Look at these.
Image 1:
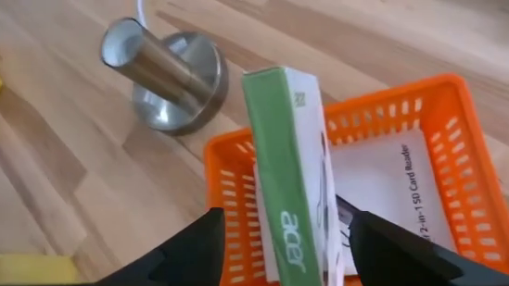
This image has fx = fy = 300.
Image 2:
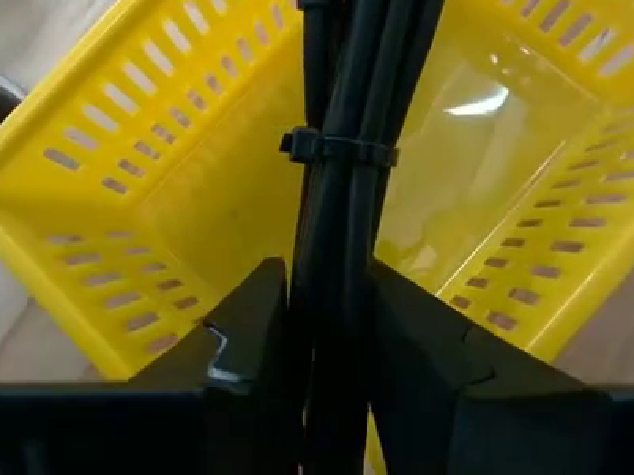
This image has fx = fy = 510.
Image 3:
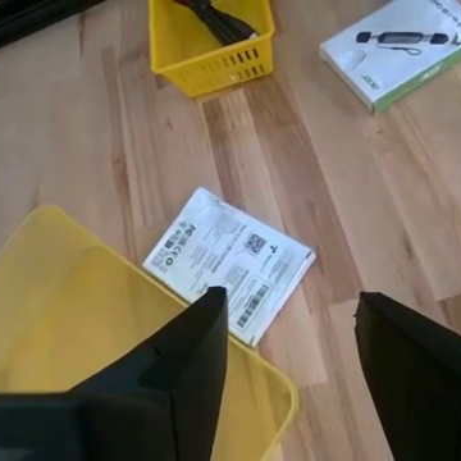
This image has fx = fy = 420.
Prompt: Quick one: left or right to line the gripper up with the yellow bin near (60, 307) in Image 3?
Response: left

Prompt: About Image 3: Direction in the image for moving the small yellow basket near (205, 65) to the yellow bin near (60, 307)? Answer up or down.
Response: down

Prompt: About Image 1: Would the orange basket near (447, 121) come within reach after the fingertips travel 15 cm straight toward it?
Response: Yes.

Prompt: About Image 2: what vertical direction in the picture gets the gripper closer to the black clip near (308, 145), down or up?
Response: up

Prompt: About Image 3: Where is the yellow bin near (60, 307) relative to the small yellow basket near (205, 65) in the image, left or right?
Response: left

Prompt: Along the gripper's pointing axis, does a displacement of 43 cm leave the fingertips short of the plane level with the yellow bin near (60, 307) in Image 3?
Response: No.

